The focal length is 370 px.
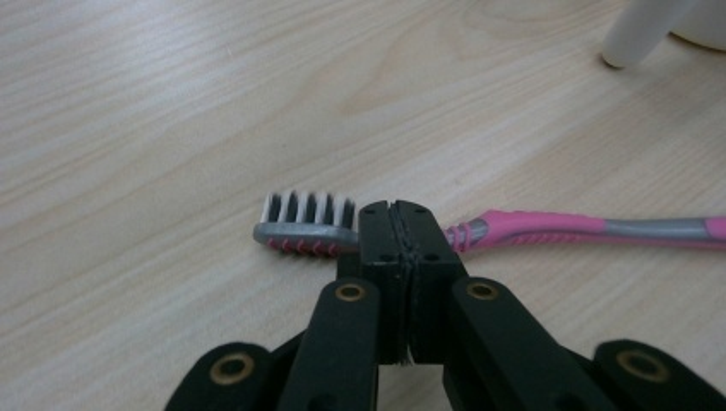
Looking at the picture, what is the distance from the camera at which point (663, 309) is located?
114 millimetres

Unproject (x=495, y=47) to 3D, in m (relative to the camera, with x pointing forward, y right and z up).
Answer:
(0.163, 0.058, 0.070)

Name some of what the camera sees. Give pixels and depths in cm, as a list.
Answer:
- pink toothbrush (548, 232): 11.8 cm

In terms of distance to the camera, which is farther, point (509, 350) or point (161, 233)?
point (161, 233)

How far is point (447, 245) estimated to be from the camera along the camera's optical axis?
8.1 centimetres

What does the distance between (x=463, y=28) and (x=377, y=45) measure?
4.1 centimetres

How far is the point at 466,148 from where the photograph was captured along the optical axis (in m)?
0.14

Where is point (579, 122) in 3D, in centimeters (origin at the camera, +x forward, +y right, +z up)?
(14.5, 8.5, 3.3)

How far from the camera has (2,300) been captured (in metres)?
0.11

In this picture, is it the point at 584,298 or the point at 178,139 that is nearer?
the point at 584,298

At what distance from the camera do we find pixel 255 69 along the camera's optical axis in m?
0.15

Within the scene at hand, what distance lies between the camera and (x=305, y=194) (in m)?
0.13

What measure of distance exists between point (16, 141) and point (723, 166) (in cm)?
26.2

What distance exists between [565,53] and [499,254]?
4.03 inches

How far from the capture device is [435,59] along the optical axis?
0.16m

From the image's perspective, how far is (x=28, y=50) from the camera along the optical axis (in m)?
0.16

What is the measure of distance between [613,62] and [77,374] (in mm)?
219

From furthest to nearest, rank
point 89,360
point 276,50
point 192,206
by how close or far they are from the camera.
1. point 276,50
2. point 192,206
3. point 89,360
